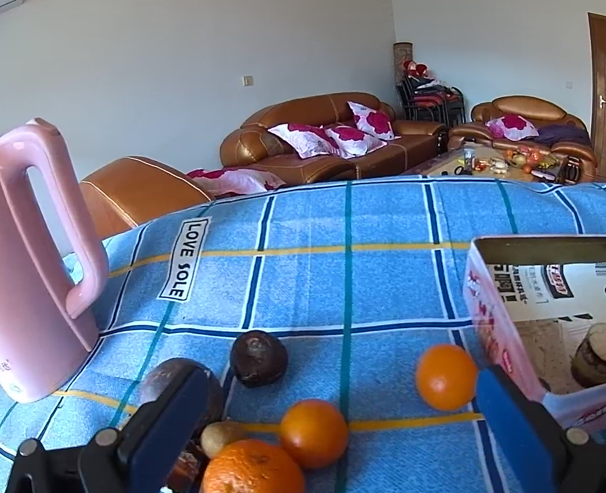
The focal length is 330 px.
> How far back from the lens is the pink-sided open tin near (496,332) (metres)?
0.155
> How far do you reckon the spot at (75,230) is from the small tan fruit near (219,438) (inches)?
7.4
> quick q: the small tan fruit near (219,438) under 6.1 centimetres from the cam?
no
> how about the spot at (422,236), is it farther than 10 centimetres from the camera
yes
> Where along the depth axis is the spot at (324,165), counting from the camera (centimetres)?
196.4
